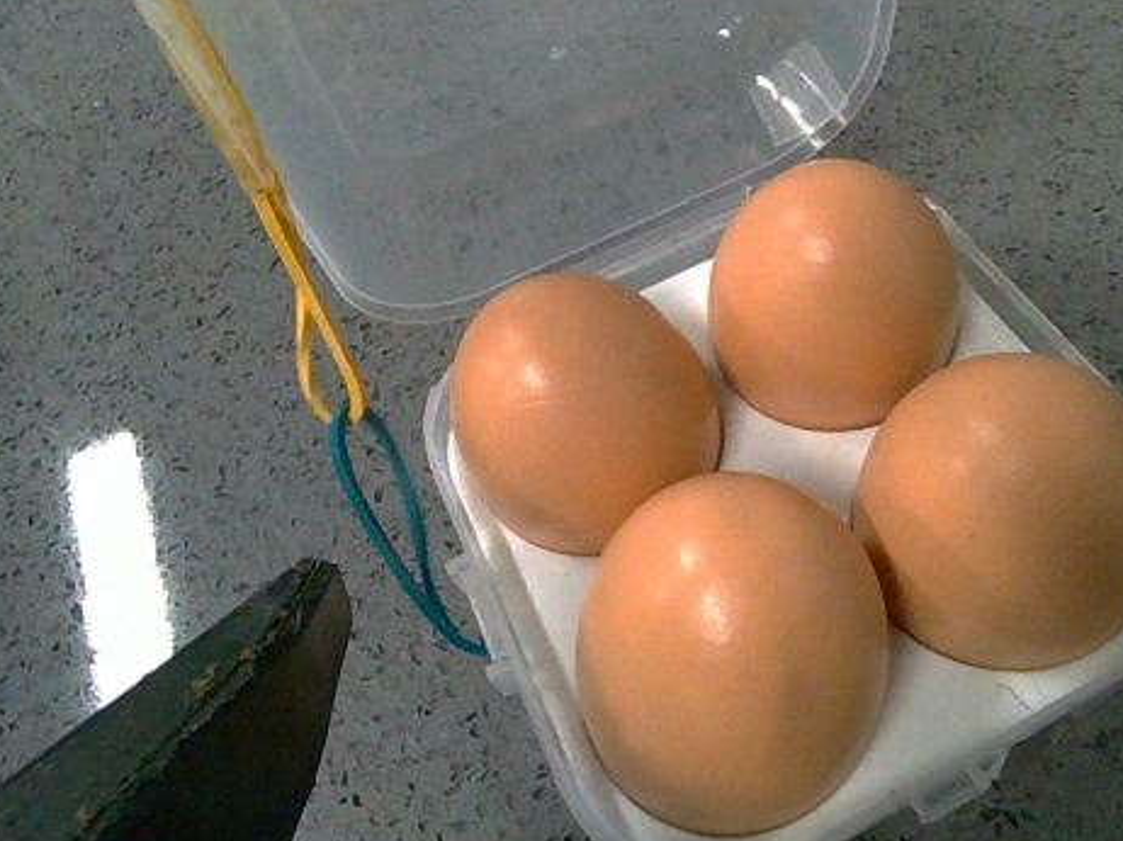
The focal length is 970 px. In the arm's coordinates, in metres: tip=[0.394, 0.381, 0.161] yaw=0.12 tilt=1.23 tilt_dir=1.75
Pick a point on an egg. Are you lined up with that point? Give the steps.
Egg: pixel (737, 640)
Going straight down, the gripper lands at: (730, 650)
Error right in the picture ≈ 0.001 m
Error up in the picture ≈ 0.001 m
Picture right, in the arm's axes = (cos(yaw), sin(yaw)) = (cos(0.12), sin(0.12)) = (0.993, 0.120)
Picture up, in the arm's axes = (-sin(yaw), cos(yaw)) = (-0.120, 0.993)
Move = error right × picture right + error up × picture up = 0.001 × (0.993, 0.120) + 0.001 × (-0.120, 0.993) = (0.001, 0.001) m
Target = tip + move = (0.394, 0.381) + (0.001, 0.001) = (0.395, 0.382) m
Length of the move = √(0.001² + 0.001²) = 0.001 m
Lined up (within 0.02 m)? 0.001 < 0.02, so yes
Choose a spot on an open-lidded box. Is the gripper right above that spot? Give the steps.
Open-lidded box: pixel (971, 730)
Going straight down, the gripper lands at: (730, 650)
Error right in the picture ≈ 0.030 m
Error up in the picture ≈ -0.003 m
Picture right, in the arm's axes = (cos(yaw), sin(yaw)) = (cos(0.12), sin(0.12)) = (0.993, 0.120)
Picture up, in the arm's axes = (-sin(yaw), cos(yaw)) = (-0.120, 0.993)
Move = error right × picture right + error up × picture up = 0.030 × (0.993, 0.120) + (-0.003) × (-0.120, 0.993) = (0.030, 0.001) m
Target = tip + move = (0.394, 0.381) + (0.030, 0.001) = (0.424, 0.382) m
Length of the move = √(0.030² + 0.001²) = 0.030 m
Lined up (within 0.02 m)? 0.030 ≥ 0.02, so no
